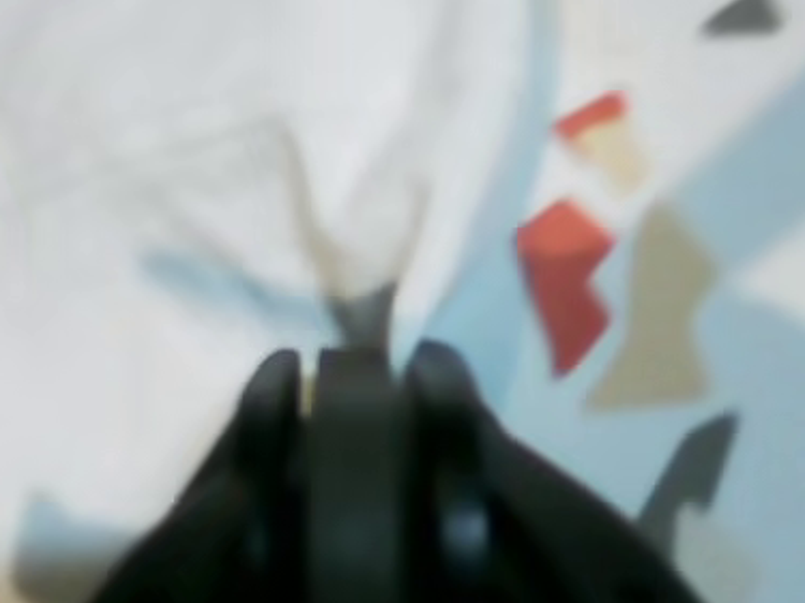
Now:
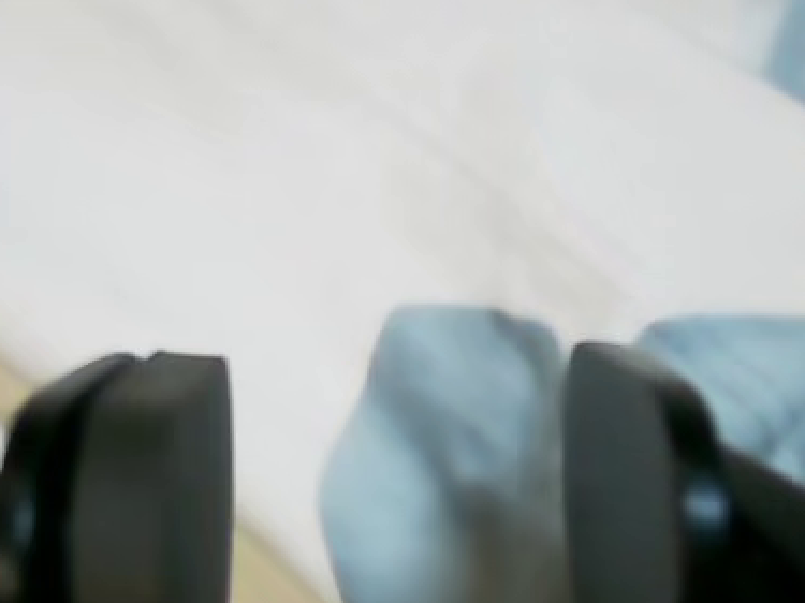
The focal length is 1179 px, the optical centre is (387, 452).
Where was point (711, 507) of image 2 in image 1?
on the gripper
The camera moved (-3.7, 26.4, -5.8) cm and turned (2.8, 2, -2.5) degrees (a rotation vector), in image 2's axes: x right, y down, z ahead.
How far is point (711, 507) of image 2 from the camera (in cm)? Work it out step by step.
In image 1: it moves with the camera, so can't triangulate
Estimated depth ≈ 8.4 cm
